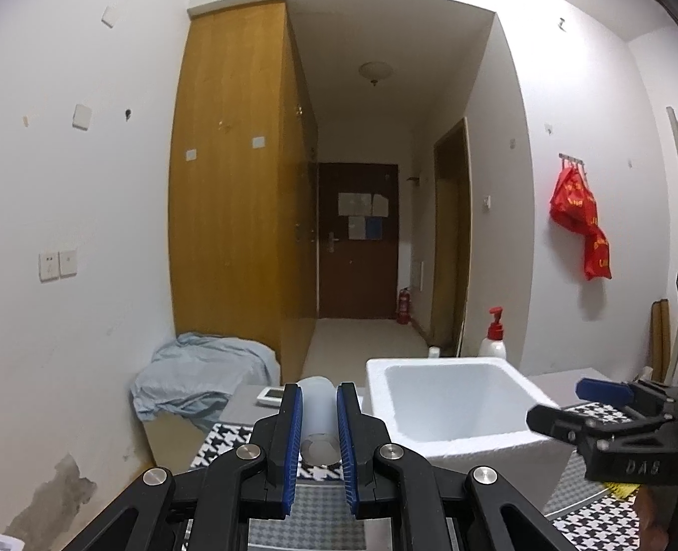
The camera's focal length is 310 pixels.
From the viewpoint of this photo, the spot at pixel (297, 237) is 2.12 meters away.
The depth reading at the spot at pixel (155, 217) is 1.28 meters.
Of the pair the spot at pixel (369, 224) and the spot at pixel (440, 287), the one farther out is the spot at pixel (369, 224).
